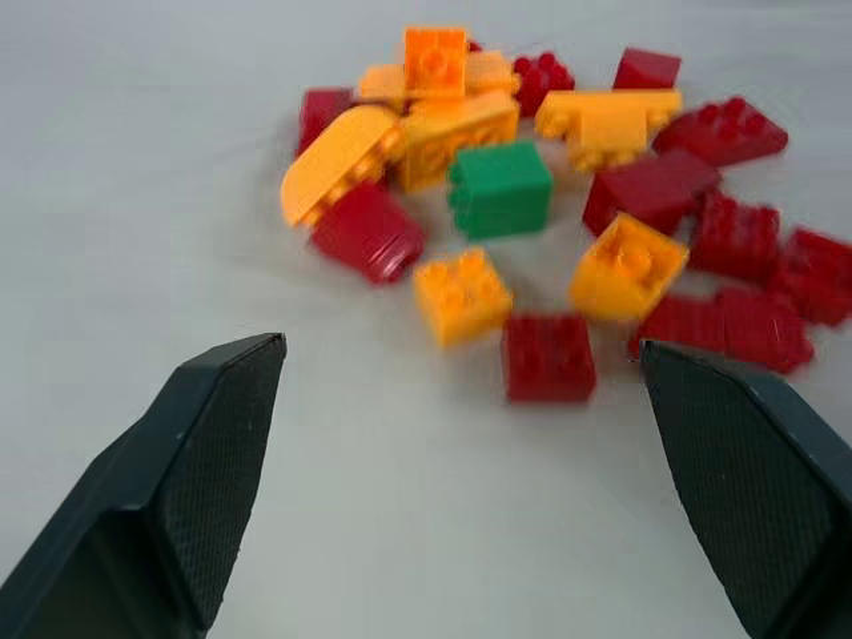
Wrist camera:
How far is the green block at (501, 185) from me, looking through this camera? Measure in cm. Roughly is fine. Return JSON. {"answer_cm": 23}
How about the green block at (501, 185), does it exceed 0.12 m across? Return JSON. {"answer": false}
